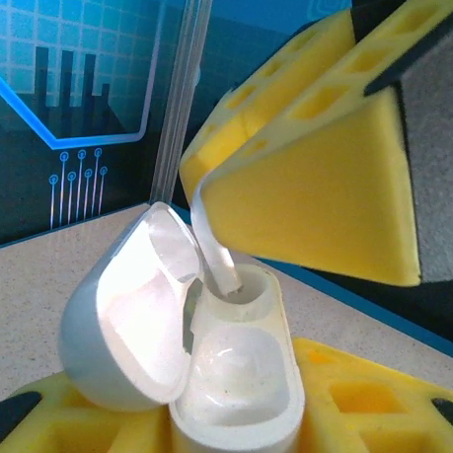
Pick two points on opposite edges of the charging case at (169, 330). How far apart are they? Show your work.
True size ≈ 3.7 cm
Edge pixels: (87, 276), (301, 416)
Size in the image = sqrt((301 - 87)^2 + (416 - 276)^2) = 256 px
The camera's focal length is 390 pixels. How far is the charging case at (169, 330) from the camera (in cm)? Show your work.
Depth = focal length * true size / size in the image = 390 * 3.7 / 256 = 5.6 cm
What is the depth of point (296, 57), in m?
0.098
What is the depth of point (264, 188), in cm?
6.9
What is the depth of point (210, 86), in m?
0.794
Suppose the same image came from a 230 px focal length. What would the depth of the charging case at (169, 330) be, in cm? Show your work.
Depth = focal length * true size / size in the image = 230 * 3.7 / 256 = 3.3 cm
